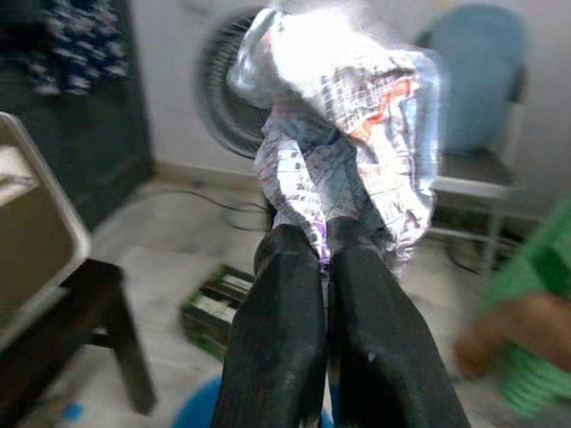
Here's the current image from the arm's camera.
I'd like the distance from the camera to the surface at (359, 223). Give it in centimeters. Round it. Tell me briefly.
About 10 cm from the camera.
I'd like the distance from the camera to the surface at (376, 229). Give it in centimeters. Round it. Tell me briefly.
About 10 cm from the camera.
I'd like the distance from the camera to the crumpled printed wrapper at pixel (343, 144). Give it in centimeters. Round it. Tell me briefly.
About 10 cm from the camera.
